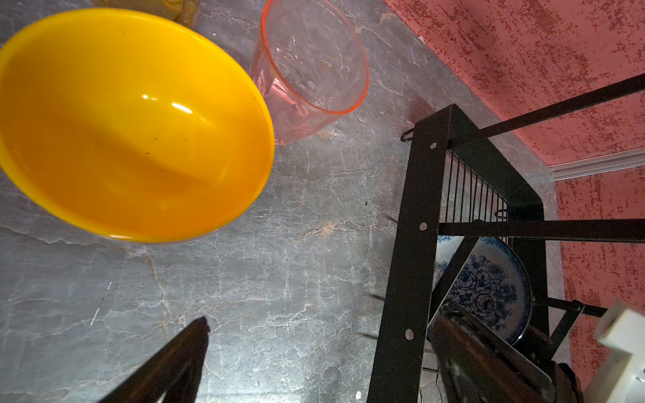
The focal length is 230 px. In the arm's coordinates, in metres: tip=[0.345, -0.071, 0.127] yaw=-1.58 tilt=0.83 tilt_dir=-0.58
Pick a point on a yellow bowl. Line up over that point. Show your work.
Yellow bowl: at (133, 133)
Where the gripper would land: (247, 290)
Offset right in the picture ~ -0.086 m
Offset up in the picture ~ 0.100 m
Picture right, in the arm's axes = (cos(yaw), sin(yaw)) = (cos(-1.58), sin(-1.58)) = (-0.009, -1.000)
Picture up, in the arm's axes = (-sin(yaw), cos(yaw)) = (1.000, -0.009)
Move = offset right * picture right + offset up * picture up = -0.086 * (-0.009, -1.000) + 0.100 * (1.000, -0.009) = (0.101, 0.085) m
New position = tip + move = (0.345, -0.071) + (0.101, 0.085) = (0.446, 0.014) m
Distance to move = sqrt(0.101**2 + 0.085**2) = 0.132 m
Lined up before the move (within 0.02 m)? 0.132 >= 0.02, so no
